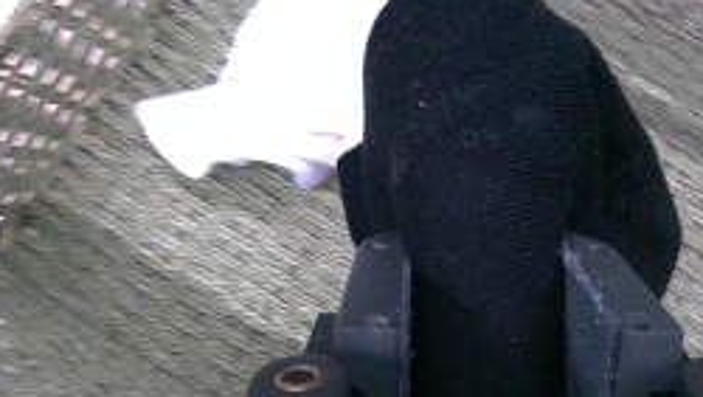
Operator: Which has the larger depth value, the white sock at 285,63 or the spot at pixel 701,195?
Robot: the spot at pixel 701,195
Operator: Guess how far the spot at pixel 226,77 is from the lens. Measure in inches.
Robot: ~9.2 inches
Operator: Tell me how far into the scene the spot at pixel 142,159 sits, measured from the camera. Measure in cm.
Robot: ~28.8 centimeters
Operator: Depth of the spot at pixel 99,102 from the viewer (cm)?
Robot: ~29.4 centimeters
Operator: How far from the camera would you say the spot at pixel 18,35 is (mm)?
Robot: ~234 millimeters
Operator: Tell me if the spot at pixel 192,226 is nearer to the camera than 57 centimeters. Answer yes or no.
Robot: yes
